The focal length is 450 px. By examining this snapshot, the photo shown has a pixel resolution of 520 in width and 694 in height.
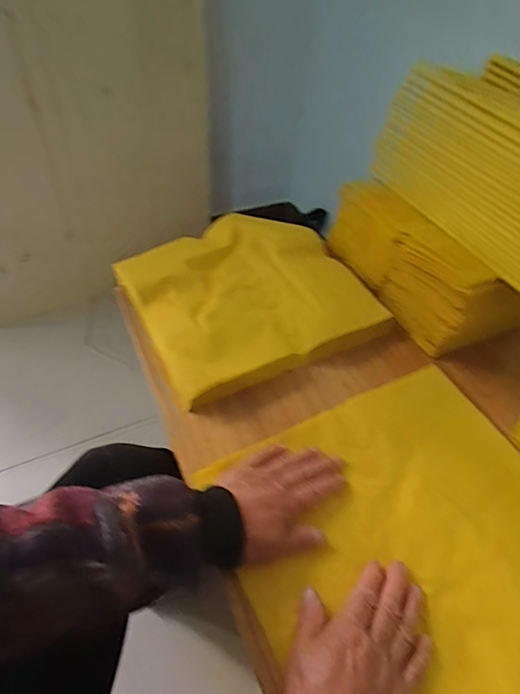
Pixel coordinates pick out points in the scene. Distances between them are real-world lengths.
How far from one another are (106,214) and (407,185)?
72.2 cm

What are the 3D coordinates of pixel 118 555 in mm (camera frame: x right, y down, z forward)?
(-99, 146, 314)

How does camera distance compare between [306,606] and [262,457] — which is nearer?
[306,606]

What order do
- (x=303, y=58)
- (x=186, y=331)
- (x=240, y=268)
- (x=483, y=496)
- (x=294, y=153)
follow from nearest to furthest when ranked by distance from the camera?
(x=483, y=496), (x=186, y=331), (x=240, y=268), (x=303, y=58), (x=294, y=153)

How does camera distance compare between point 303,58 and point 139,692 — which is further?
point 303,58

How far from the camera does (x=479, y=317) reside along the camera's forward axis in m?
0.54

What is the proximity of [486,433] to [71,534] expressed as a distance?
16.98 inches

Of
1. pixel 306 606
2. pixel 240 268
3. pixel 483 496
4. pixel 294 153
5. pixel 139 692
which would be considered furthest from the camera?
pixel 294 153

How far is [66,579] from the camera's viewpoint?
0.950 feet

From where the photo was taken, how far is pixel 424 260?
56.2cm

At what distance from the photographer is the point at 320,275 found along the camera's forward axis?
62.6 cm

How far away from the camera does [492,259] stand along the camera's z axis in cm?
50.4

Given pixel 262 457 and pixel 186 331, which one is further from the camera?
pixel 186 331

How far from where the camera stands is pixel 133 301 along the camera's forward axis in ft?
1.91

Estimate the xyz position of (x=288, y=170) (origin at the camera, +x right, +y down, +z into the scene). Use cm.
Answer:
(8.7, -53.9, 137.4)

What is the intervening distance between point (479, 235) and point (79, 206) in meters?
0.82

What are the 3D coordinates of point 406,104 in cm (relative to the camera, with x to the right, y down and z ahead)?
(19.3, -32.0, 59.5)

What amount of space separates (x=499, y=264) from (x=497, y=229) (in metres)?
0.04

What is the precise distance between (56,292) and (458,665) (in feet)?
3.67

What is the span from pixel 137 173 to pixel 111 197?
3.24 inches

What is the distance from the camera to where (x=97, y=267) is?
3.789 feet

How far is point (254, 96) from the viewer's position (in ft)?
3.83

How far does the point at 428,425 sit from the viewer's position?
1.639ft
